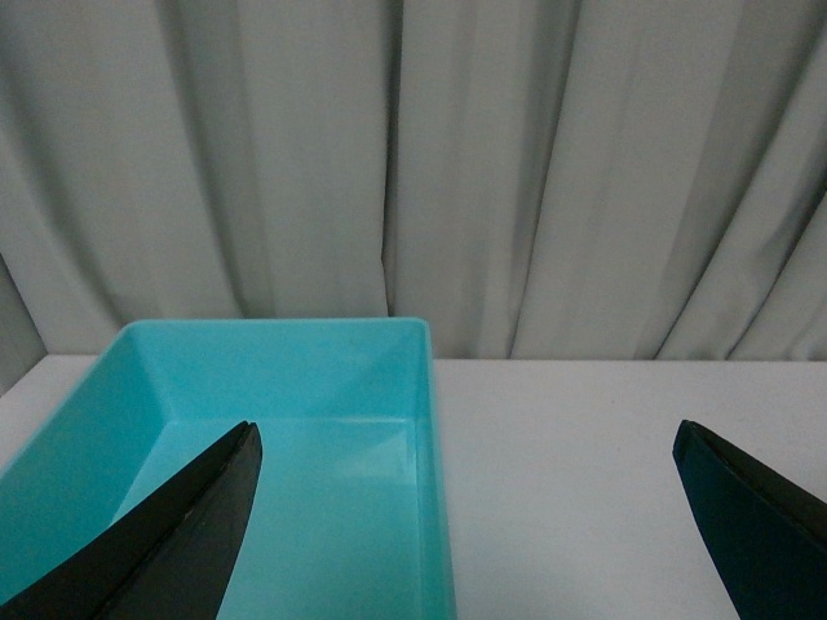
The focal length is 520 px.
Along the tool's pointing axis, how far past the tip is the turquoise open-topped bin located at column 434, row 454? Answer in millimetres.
Estimated 128mm.
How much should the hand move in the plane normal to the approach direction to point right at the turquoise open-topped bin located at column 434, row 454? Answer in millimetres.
Go 3mm right and 135mm down.
